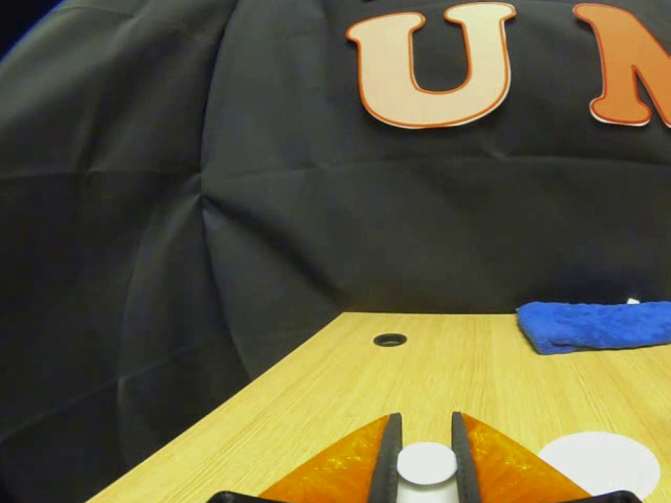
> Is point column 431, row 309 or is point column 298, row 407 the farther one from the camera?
point column 431, row 309
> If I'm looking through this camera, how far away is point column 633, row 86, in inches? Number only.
13.1
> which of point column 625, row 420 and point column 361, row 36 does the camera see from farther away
point column 361, row 36
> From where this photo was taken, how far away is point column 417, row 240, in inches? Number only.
24.1
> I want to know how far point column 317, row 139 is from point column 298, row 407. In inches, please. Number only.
21.0
